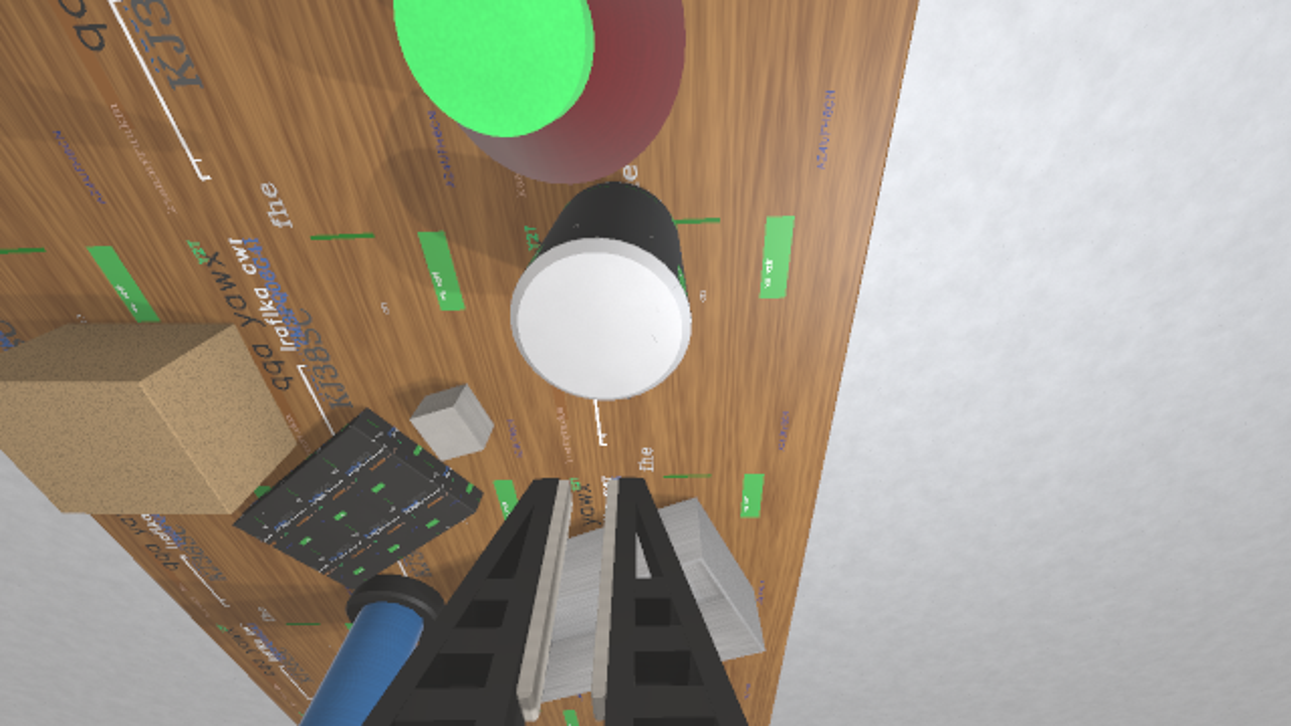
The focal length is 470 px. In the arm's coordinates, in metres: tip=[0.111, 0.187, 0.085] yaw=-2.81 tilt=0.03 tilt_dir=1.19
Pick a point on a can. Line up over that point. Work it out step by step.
Can: at (606, 295)
Spot straight below the gripper: (621, 280)
Error right in the picture: about -0.005 m
Error up in the picture: about -0.007 m
Picture right, in the arm's axes = (cos(yaw), sin(yaw)) = (cos(-2.81), sin(-2.81)) = (-0.946, -0.326)
Picture up, in the arm's axes = (-sin(yaw), cos(yaw)) = (0.326, -0.946)
Move = error right * picture right + error up * picture up = -0.005 * (-0.946, -0.326) + (-0.007) * (0.326, -0.946) = (0.002, 0.008) m
Target = tip + move = (0.111, 0.187) + (0.002, 0.008) = (0.113, 0.195) m
Length of the move = sqrt(0.002^2 + 0.008^2) = 0.008 m
Lined up to begin with (within 0.02 m)? 0.008 < 0.02, so yes
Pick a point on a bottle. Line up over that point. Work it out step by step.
Bottle: at (541, 69)
Spot straight below the gripper: (621, 280)
Error right in the picture: about -0.006 m
Error up in the picture: about 0.068 m
Picture right, in the arm's axes = (cos(yaw), sin(yaw)) = (cos(-2.81), sin(-2.81)) = (-0.946, -0.326)
Picture up, in the arm's axes = (-sin(yaw), cos(yaw)) = (0.326, -0.946)
Move = error right * picture right + error up * picture up = -0.006 * (-0.946, -0.326) + 0.068 * (0.326, -0.946) = (0.028, -0.062) m
Target = tip + move = (0.111, 0.187) + (0.028, -0.062) = (0.139, 0.125) m
Length of the move = sqrt(0.028^2 + (-0.062)^2) = 0.068 m
Lined up to begin with (within 0.02 m)? 0.068 >= 0.02, so no
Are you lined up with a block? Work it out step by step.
Block: at (452, 422)
Spot straight below the gripper: (621, 280)
Error right in the picture: about -0.123 m
Error up in the picture: about -0.136 m
Picture right, in the arm's axes = (cos(yaw), sin(yaw)) = (cos(-2.81), sin(-2.81)) = (-0.946, -0.326)
Picture up, in the arm's axes = (-sin(yaw), cos(yaw)) = (0.326, -0.946)
Move = error right * picture right + error up * picture up = -0.123 * (-0.946, -0.326) + (-0.136) * (0.326, -0.946) = (0.072, 0.169) m
Target = tip + move = (0.111, 0.187) + (0.072, 0.169) = (0.183, 0.356) m
Length of the move = sqrt(0.072^2 + 0.169^2) = 0.184 m
Lined up (within 0.02 m)? 0.184 >= 0.02, so no
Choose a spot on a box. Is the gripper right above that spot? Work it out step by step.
Box: at (140, 418)
Spot straight below the gripper: (621, 280)
Error right in the picture: about -0.279 m
Error up in the picture: about -0.100 m
Picture right, in the arm's axes = (cos(yaw), sin(yaw)) = (cos(-2.81), sin(-2.81)) = (-0.946, -0.326)
Picture up, in the arm's axes = (-sin(yaw), cos(yaw)) = (0.326, -0.946)
Move = error right * picture right + error up * picture up = -0.279 * (-0.946, -0.326) + (-0.100) * (0.326, -0.946) = (0.231, 0.186) m
Target = tip + move = (0.111, 0.187) + (0.231, 0.186) = (0.342, 0.373) m
Length of the move = sqrt(0.231^2 + 0.186^2) = 0.297 m
Lined up (within 0.02 m)? 0.297 >= 0.02, so no
